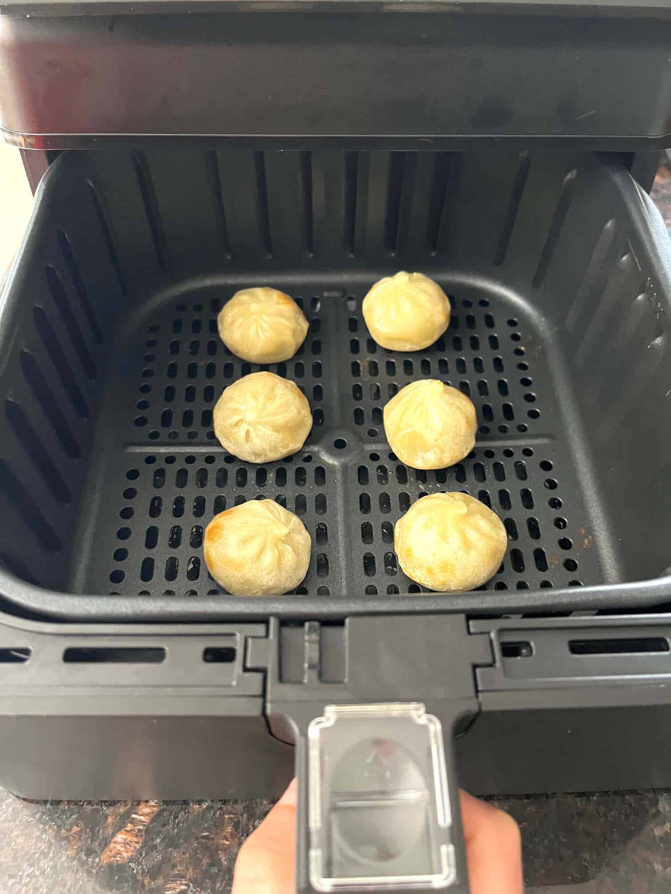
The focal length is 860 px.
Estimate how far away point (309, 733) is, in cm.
24.6
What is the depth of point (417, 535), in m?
0.35
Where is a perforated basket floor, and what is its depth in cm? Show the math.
Position in the image: (338, 452)
Opposite edges: (95, 455), (567, 444)
Span in the image = sqrt((567 - 95)^2 + (455 - 444)^2) = 472 px
Actual span ≈ 21.8 cm
Depth = focal length * actual span / span in the image = 860 * 21.8 / 472 = 39.7 cm
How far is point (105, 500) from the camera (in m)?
0.38
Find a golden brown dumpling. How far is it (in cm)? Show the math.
Position in the image: (450, 543)
Opposite edges: (394, 537), (506, 547)
Span in the image = sqrt((506 - 394)^2 + (547 - 537)^2) = 112 px
Actual span ≈ 4.6 cm
Depth = focal length * actual span / span in the image = 860 * 4.6 / 112 = 35.3 cm
